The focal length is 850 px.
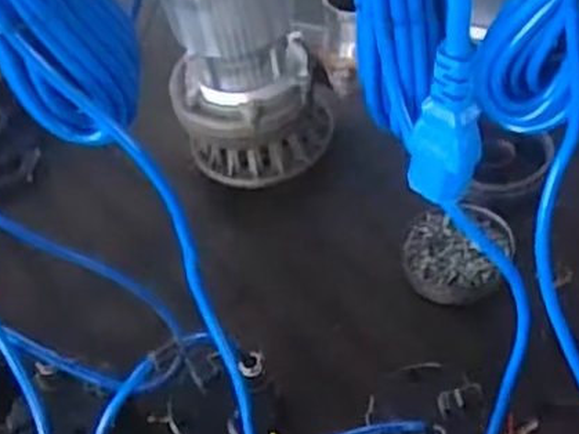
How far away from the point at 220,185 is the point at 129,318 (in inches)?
7.07

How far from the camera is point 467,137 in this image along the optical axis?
29.8 cm

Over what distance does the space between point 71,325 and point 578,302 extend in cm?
48.4

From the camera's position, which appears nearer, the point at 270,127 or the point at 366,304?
the point at 366,304

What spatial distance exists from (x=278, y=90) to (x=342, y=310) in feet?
0.778

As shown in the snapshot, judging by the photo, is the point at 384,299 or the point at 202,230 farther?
the point at 202,230

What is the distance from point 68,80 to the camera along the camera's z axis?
1.524 ft

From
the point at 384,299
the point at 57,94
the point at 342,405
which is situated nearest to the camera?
the point at 57,94

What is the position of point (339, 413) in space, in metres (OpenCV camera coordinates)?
(0.042, 0.166, 0.716)

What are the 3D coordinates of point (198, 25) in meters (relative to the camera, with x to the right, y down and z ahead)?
(-0.083, -0.176, 0.799)

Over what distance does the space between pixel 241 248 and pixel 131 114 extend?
39.2 cm

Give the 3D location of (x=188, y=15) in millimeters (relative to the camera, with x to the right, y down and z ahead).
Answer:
(-91, -183, 792)

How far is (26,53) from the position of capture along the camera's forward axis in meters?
0.449

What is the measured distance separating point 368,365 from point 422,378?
0.288ft

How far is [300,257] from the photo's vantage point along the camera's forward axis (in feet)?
2.804

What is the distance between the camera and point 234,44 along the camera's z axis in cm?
81.1

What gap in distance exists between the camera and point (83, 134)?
50.0 centimetres

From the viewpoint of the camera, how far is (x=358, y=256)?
0.839m

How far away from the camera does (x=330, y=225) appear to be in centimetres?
87.2

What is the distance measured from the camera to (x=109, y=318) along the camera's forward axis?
33.32 inches

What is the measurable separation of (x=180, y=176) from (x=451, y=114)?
67.5 centimetres

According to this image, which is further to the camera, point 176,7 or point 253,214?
point 253,214

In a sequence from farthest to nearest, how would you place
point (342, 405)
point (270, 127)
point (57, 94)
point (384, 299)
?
point (270, 127) → point (384, 299) → point (342, 405) → point (57, 94)
